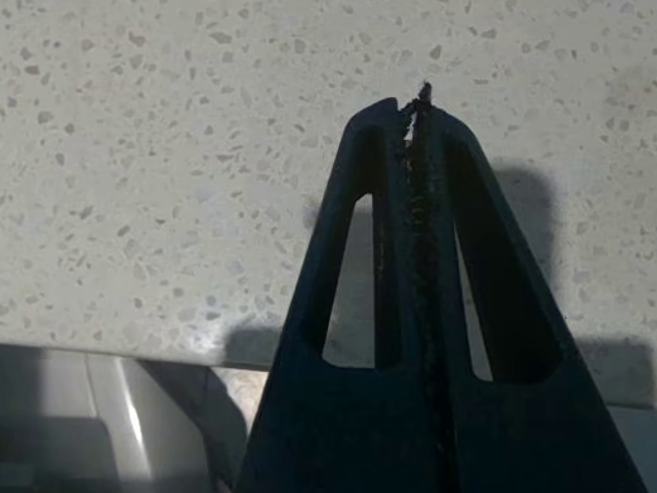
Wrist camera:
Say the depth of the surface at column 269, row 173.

23.2 centimetres

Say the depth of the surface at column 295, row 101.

23.4 centimetres

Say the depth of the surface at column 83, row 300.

22.7 centimetres

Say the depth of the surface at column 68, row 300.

22.7 centimetres

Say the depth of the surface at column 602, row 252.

23.2 centimetres

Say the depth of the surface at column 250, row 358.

22.7 centimetres

